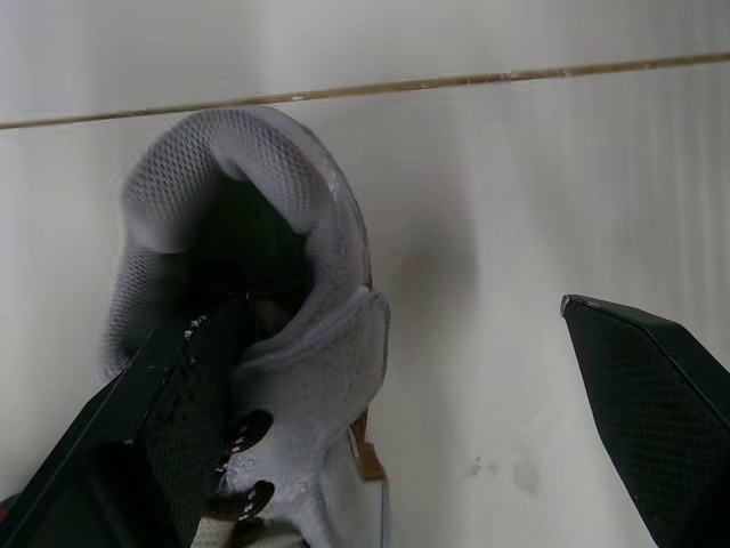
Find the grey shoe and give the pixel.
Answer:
(x=309, y=378)
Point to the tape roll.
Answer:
Not in the image.
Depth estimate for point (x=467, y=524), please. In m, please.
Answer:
0.131
